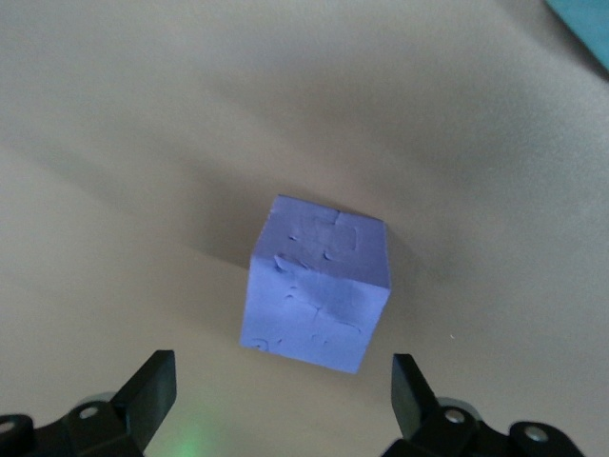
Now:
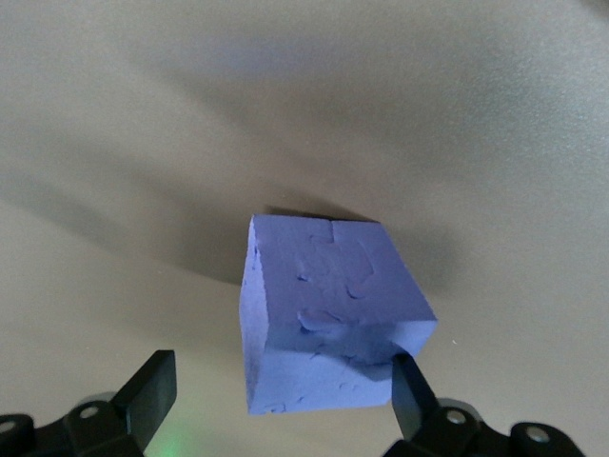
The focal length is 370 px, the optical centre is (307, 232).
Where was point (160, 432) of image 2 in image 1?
[181, 423]
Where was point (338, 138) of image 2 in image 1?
[348, 149]
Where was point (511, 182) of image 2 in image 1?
[495, 188]
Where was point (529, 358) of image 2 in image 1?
[524, 356]
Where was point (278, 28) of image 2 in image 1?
[302, 62]
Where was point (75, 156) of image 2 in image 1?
[135, 161]
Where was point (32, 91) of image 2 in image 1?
[109, 110]
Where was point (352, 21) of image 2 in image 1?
[359, 57]
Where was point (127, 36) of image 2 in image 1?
[186, 68]
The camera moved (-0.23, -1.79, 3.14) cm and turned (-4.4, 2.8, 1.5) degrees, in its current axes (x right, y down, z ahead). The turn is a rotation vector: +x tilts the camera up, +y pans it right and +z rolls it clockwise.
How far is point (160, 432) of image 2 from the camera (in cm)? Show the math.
Same point in image 1: (181, 423)
Lens distortion: small
Without the rotation = (181, 423) rotated by (4.4, -2.8, -1.5) degrees = (170, 395)
Shift in y = 395 - 432 = -37 px
Pixels from centre = 395 - 232 = 163 px
Depth = (focal length · move down - pixels from centre · move ahead) / shift = (370 · (-1.79) - 163 · 3.14) / (-37) = (-662.3 - 511.82) / (-37) = -1174.12 / (-37) = 31.7 cm
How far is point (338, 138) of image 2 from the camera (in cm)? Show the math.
Same point in image 1: (348, 149)
Lens distortion: small
Without the rotation = (348, 149) rotated by (4.4, -2.8, -1.5) degrees = (328, 118)
Shift in y = 118 - 138 = -20 px
Pixels from centre = 118 - 232 = -114 px
Depth = (focal length · move down - pixels from centre · move ahead) / shift = (370 · (-1.79) - (-114) · 3.14) / (-20) = (-662.3 - (-357.96)) / (-20) = -304.34 / (-20) = 15.2 cm
